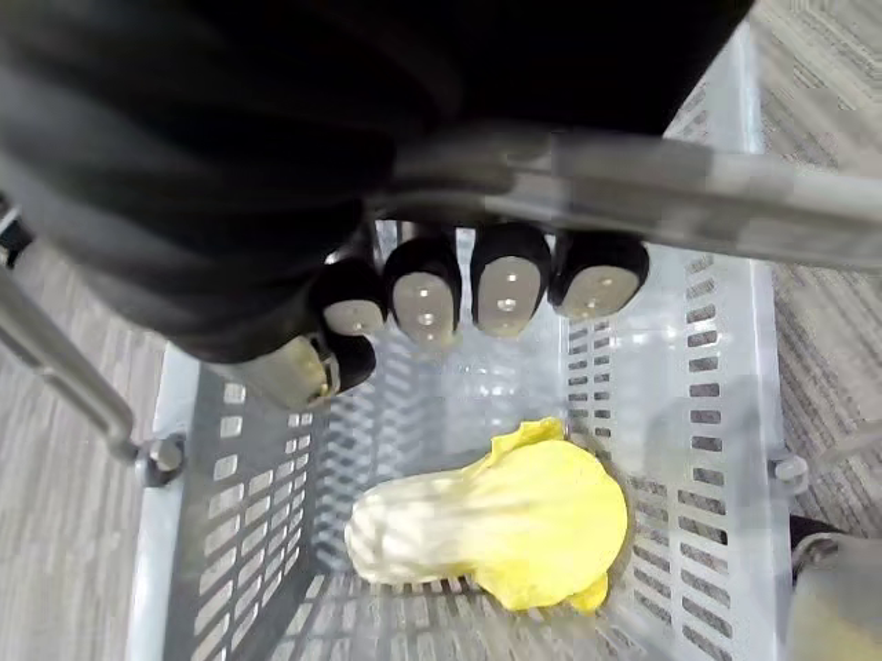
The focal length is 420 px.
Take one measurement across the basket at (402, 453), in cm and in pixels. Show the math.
Actual size: about 22.2 cm
Endpoints: (186, 453), (773, 453)
Size in the image = 773 - 186 = 587 px
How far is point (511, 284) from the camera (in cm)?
8.7
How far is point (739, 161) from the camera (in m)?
0.069
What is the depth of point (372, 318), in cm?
9.5
